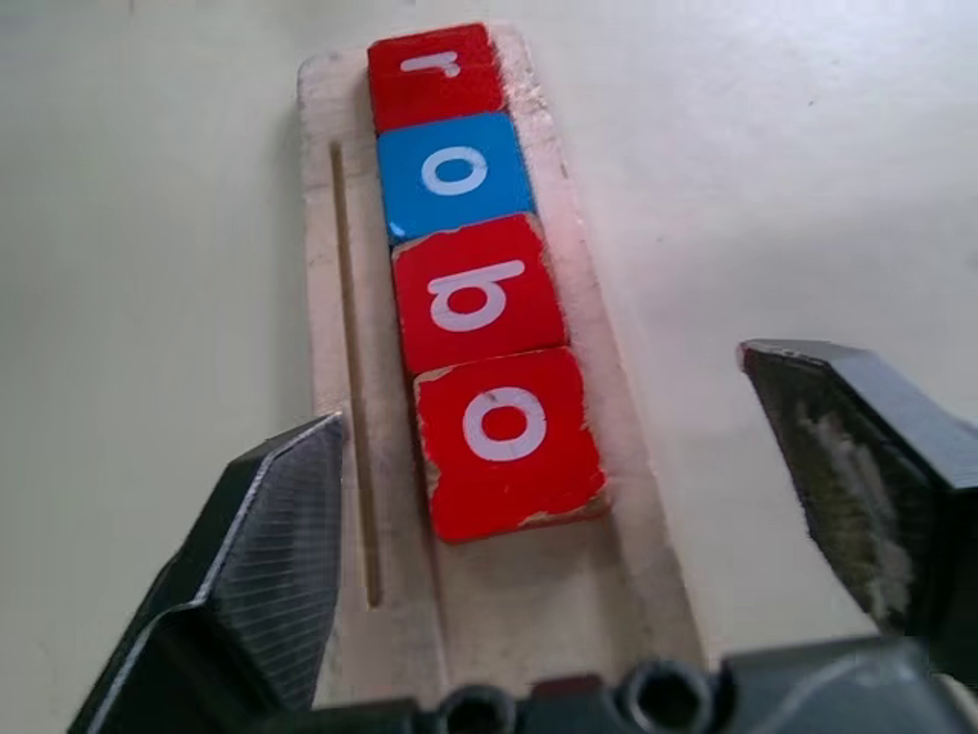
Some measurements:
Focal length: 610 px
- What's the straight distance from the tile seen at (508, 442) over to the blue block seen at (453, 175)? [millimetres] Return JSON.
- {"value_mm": 61}
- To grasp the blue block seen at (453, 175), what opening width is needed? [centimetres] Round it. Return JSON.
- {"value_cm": 3}
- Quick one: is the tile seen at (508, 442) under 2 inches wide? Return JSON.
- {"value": true}
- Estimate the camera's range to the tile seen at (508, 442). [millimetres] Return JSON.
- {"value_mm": 104}
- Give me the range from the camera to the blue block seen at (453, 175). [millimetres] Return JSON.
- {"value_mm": 129}
